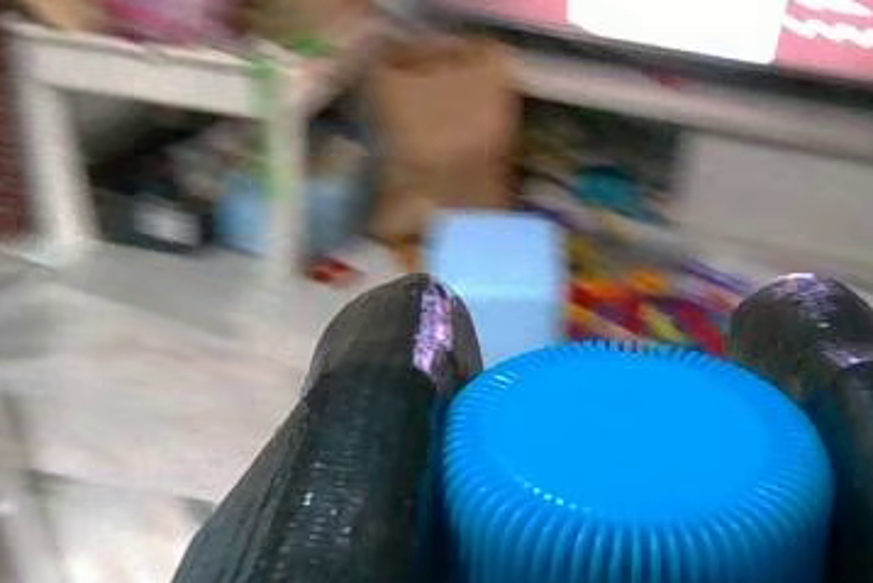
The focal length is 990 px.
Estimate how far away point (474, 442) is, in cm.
7.0
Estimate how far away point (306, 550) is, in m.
0.057
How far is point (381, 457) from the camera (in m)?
0.065
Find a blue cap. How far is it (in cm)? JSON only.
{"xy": [640, 493], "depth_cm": 6.5}
